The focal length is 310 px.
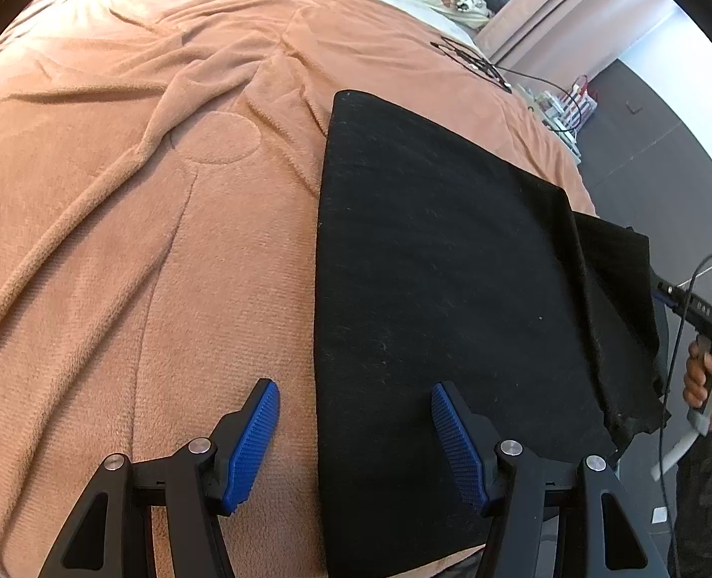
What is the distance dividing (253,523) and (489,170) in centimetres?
31.1

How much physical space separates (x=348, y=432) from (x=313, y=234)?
10.9cm

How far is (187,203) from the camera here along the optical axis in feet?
0.482

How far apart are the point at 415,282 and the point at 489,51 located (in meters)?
1.653

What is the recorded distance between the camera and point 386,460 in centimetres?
11.6

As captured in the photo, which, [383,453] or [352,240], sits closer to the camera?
[383,453]

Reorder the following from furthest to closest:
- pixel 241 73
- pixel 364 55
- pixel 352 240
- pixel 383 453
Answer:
pixel 364 55
pixel 241 73
pixel 352 240
pixel 383 453

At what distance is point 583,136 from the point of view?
4.285 ft

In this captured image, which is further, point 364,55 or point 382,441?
point 364,55

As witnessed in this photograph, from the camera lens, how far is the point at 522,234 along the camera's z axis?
23.7cm

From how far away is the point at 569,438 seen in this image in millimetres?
159

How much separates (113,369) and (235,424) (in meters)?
0.065

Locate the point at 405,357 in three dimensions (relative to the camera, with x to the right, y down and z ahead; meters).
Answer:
(0.023, 0.032, 0.141)

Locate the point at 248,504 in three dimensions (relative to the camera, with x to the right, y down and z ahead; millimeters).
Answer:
(-42, 84, 96)

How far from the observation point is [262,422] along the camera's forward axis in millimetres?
95

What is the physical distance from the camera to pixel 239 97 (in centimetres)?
20.1

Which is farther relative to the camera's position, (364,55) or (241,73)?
(364,55)

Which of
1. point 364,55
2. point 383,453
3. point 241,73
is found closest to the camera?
point 383,453

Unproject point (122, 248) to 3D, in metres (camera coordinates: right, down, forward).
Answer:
(-0.112, -0.021, 0.119)

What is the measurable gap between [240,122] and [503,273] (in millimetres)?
216

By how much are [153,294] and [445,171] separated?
0.210m

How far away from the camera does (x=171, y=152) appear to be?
0.155m

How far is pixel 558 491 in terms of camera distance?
0.184 feet
